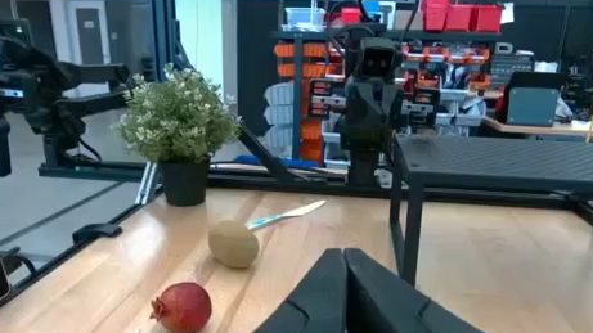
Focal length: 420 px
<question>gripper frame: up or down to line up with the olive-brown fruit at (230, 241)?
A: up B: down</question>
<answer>B</answer>
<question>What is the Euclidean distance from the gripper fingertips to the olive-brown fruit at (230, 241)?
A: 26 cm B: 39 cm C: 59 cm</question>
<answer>B</answer>
